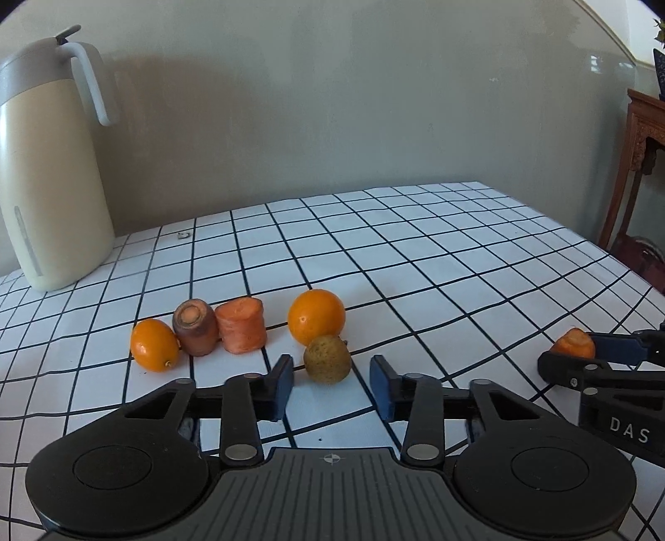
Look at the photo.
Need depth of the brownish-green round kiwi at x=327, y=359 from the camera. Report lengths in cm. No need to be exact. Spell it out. sixteen centimetres
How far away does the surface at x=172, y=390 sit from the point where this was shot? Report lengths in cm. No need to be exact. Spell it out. eight centimetres
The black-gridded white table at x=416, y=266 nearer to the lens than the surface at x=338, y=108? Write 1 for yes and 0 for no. 1
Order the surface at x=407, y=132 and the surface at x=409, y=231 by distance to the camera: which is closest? the surface at x=409, y=231
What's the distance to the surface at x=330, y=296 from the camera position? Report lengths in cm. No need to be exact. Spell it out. eighteen centimetres
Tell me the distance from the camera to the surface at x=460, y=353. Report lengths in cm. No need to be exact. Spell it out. nineteen centimetres
